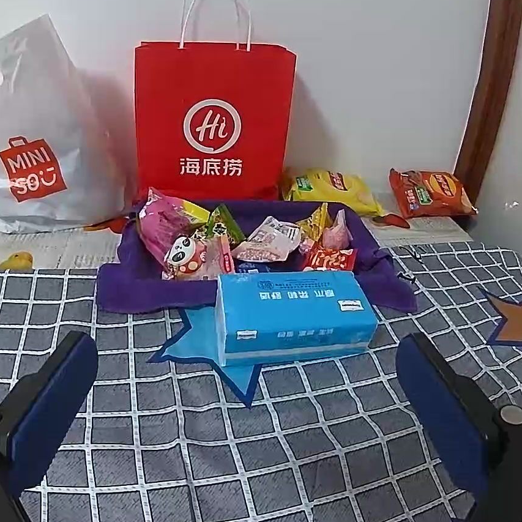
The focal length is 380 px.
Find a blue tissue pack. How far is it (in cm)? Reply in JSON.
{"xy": [294, 317], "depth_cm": 34.9}
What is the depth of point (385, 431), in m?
0.29
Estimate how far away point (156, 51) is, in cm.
46.2
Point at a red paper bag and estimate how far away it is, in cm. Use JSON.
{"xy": [214, 123], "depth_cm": 53.2}
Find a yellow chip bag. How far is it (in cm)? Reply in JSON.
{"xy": [333, 189], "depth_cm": 64.8}
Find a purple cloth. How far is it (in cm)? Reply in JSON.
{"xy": [131, 289], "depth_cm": 39.8}
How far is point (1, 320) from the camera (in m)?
0.36
